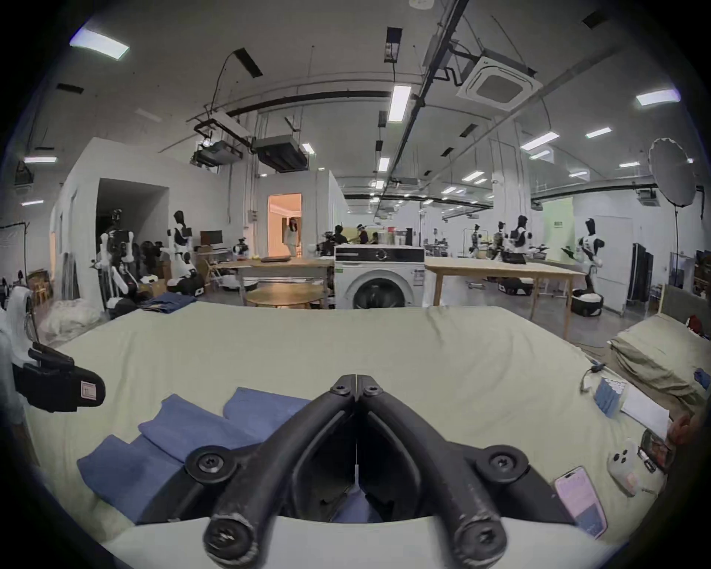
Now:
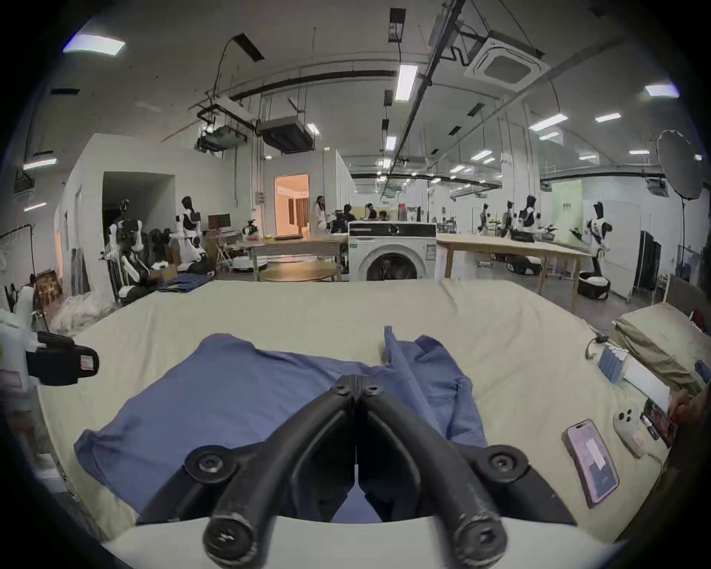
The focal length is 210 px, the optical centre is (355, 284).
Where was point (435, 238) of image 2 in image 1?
[424, 263]
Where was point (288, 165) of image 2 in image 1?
[282, 183]
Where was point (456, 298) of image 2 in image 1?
[444, 328]
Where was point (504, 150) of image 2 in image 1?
[495, 170]
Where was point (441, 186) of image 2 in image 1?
[433, 207]
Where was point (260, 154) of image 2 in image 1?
[254, 172]
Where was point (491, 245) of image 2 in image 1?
[482, 269]
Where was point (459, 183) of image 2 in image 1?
[450, 205]
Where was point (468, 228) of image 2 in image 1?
[460, 249]
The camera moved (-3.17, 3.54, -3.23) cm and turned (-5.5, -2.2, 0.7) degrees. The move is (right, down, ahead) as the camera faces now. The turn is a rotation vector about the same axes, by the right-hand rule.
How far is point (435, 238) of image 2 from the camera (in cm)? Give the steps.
Match in image 1: (424, 263)
Lens distortion: small
Without the rotation = (424, 263) rotated by (5.5, 2.2, -0.7) degrees = (434, 241)
Disparity in y = 241 − 238 = 3 px, too small to triangulate
Depth by eye ≈ 129.8 cm
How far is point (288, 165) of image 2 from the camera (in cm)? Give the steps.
Match in image 1: (282, 183)
Lens distortion: too large to triangulate
Depth by eye ≈ 561.8 cm
